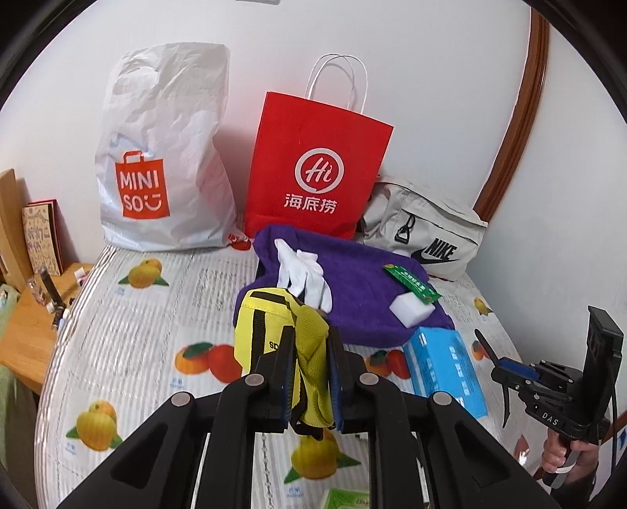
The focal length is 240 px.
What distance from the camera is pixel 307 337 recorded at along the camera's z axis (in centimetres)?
10.9

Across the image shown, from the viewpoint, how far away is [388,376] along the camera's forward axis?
30.5 cm

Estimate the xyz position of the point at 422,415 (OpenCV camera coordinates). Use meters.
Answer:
(0.037, 0.046, 0.062)

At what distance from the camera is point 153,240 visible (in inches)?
12.88

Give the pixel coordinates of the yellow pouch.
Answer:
(274,329)

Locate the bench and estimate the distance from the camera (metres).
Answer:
[129, 313], 0.259 metres

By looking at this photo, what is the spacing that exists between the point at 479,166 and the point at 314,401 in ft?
2.659

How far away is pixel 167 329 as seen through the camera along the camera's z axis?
0.874 ft

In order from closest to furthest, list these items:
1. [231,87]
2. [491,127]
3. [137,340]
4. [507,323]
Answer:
1. [137,340]
2. [231,87]
3. [491,127]
4. [507,323]

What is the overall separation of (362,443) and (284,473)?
0.319ft

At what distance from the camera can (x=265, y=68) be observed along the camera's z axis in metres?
0.329

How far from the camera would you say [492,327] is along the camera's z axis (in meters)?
0.459

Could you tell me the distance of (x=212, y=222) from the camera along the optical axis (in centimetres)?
35.7

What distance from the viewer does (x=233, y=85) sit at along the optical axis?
1.112ft

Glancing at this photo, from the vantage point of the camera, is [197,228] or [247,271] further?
[247,271]

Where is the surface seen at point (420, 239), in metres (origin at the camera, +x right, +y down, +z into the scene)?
(0.236, -0.070, 0.471)

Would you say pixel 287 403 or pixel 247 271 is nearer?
pixel 287 403

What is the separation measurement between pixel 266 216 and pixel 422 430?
1.385 ft

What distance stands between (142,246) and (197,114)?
23.5cm
